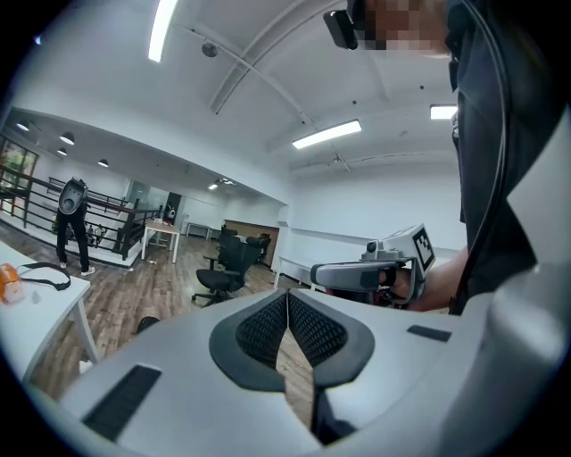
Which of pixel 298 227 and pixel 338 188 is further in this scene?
pixel 298 227

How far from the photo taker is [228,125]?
2430 mm

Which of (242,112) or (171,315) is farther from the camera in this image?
(242,112)

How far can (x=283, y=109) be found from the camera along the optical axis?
2.004 m

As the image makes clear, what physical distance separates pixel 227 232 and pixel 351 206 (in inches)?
113.32

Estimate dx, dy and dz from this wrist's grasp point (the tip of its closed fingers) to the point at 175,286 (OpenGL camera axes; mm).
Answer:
(-1732, -897, -1563)

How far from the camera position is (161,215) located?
16.924 feet

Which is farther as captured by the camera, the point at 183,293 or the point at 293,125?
the point at 293,125

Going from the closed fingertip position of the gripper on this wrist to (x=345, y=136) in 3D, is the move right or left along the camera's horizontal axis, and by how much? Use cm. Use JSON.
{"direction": "right", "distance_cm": 118.3}

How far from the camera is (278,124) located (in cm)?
241.3

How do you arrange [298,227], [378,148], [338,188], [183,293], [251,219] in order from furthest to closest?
[251,219] > [298,227] > [338,188] > [378,148] > [183,293]

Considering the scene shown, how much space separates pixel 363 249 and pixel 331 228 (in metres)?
0.869

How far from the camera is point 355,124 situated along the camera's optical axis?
1435mm

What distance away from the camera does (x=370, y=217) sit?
2.465m

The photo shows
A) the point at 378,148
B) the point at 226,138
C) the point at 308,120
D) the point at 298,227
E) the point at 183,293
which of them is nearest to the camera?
the point at 183,293

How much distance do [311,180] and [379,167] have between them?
1.789m

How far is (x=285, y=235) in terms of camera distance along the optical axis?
13.003ft

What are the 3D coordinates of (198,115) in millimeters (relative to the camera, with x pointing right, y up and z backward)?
(-1716, 2211, -1950)

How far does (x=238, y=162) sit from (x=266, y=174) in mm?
775

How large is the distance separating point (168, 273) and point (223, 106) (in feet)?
11.206

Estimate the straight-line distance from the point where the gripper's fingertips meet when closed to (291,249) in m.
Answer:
3.756

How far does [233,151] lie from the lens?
260.9cm

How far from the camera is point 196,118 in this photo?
1943 mm

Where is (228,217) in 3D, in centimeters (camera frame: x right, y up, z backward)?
(-279.3, 44.0, -645.2)

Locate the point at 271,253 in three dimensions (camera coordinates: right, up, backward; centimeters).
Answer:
(-42.2, -91.7, -434.0)

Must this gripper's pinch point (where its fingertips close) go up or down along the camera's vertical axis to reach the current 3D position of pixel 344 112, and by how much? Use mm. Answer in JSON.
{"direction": "up", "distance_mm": 1973}

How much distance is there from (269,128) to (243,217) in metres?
4.133
